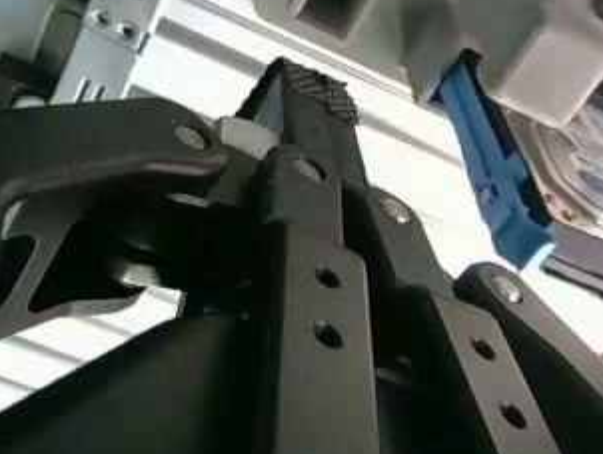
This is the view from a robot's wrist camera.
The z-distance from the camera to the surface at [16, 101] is 20 centimetres.
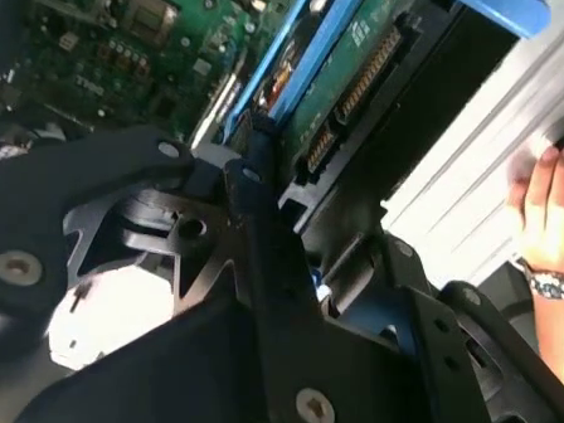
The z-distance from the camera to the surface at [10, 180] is 8 centimetres.
